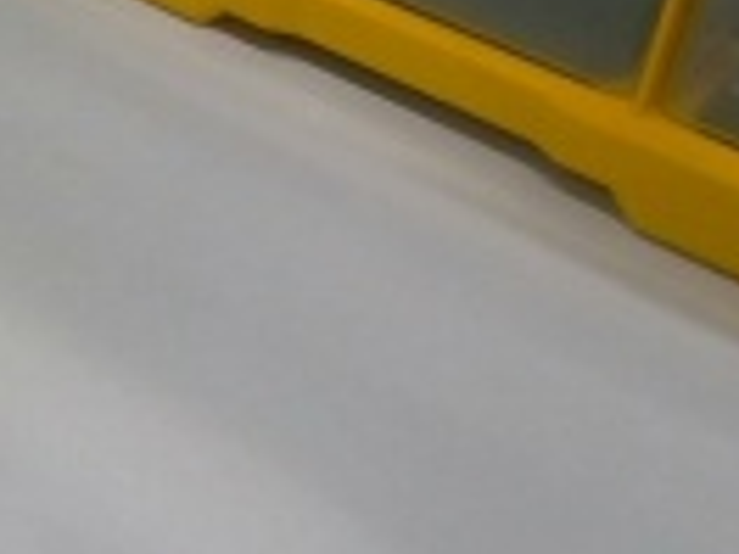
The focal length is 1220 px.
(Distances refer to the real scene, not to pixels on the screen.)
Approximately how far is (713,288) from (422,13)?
106 millimetres

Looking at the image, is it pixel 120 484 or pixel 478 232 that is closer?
pixel 120 484

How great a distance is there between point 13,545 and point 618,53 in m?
0.185

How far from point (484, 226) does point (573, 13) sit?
58 mm

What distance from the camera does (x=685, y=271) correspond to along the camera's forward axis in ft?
0.975

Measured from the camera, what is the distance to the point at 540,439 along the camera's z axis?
0.244 meters

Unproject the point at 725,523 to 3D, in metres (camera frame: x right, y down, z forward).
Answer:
(0.066, 0.046, 0.234)

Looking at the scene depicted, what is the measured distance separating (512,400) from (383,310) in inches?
1.39

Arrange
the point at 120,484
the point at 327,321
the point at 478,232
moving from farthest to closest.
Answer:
the point at 478,232 → the point at 327,321 → the point at 120,484

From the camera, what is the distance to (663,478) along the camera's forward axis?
0.788 ft

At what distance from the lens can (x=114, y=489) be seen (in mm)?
215

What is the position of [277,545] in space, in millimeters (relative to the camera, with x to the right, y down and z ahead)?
(-16, 46, 212)

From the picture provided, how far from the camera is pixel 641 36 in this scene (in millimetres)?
296

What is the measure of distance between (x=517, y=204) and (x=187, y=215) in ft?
0.276

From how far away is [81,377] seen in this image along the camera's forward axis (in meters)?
0.236

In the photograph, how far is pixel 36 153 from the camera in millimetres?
295

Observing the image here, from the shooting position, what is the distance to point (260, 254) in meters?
0.276

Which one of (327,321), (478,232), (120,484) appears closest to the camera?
(120,484)

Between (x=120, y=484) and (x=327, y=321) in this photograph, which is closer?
(x=120, y=484)

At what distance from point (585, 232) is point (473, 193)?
29 mm

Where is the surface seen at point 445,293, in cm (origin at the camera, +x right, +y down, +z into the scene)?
(1.6, 0.4, 27.6)

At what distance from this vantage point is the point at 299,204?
0.968ft
